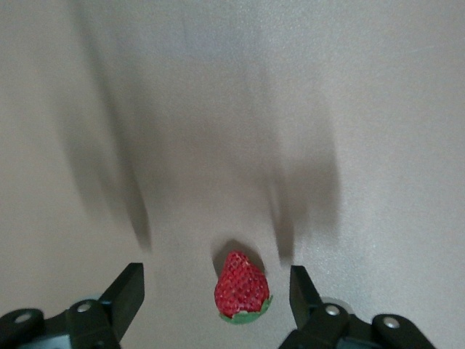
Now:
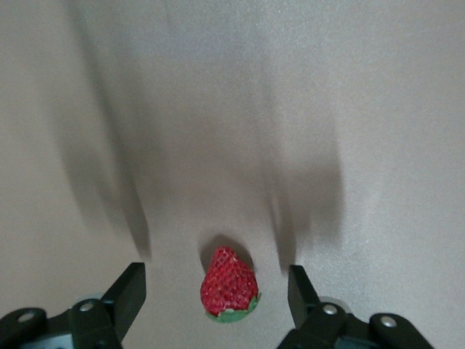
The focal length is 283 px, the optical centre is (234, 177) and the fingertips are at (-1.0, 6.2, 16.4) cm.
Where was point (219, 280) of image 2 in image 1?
[233, 283]
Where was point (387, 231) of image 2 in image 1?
[393, 236]
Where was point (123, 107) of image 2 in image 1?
[127, 106]
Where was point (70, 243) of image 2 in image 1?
[74, 240]
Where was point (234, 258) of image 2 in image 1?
[246, 262]
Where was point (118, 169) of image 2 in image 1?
[121, 167]
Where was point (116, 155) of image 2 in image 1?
[120, 153]
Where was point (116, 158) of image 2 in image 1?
[120, 156]
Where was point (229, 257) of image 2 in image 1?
[241, 261]
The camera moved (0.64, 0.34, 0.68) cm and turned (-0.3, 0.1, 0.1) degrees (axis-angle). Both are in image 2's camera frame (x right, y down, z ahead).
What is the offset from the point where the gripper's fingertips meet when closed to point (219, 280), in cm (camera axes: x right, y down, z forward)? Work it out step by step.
Match in image 1: (233, 283)
Lens distortion: small, but there's too little parallax to triangulate reliably
Estimated depth ≈ 14.2 cm
Right of the camera = (x − centre x) × depth ÷ focal length = (219 − 234) × 14.2 ÷ 283 = -0.8 cm
Down from the camera = (y − centre y) × depth ÷ focal length = (280 − 177) × 14.2 ÷ 283 = 5.2 cm
From the fingertips = (right, down, depth) − fingertips = (-0.8, 5.2, 14.2) − (-1.0, 6.2, 16.4) = (0.2, -1.0, -2.2) cm
Is that point where the fingertips would close? maybe
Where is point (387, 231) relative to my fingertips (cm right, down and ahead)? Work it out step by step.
Match in image 1: (393, 236)
Lens distortion: small
Corrected for the turn = (393, 236) rotated by (0.3, -0.1, -0.1) degrees = (392, 234)
Shift in x = 392 − 387 = 5 px, too small to triangulate
Estimated depth ≈ 14.4 cm
Right of the camera = (x − centre x) × depth ÷ focal length = (387 − 234) × 14.4 ÷ 283 = 7.8 cm
Down from the camera = (y − centre y) × depth ÷ focal length = (231 − 177) × 14.4 ÷ 283 = 2.7 cm
From the fingertips = (right, down, depth) − fingertips = (7.8, 2.7, 14.4) − (-1.0, 6.2, 16.4) = (8.8, -3.5, -2.0) cm
Is that point where the fingertips would close? no
